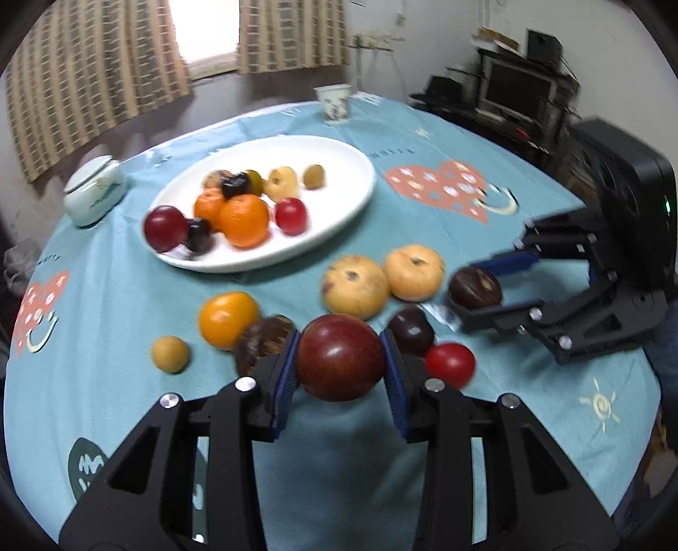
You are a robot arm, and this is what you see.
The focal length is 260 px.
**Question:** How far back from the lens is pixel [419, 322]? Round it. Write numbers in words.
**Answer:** Fifteen centimetres.

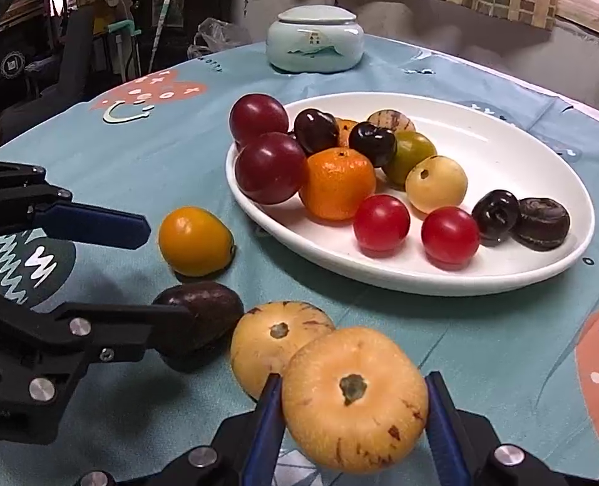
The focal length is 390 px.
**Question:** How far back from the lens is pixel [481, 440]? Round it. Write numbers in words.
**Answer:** Seven centimetres.

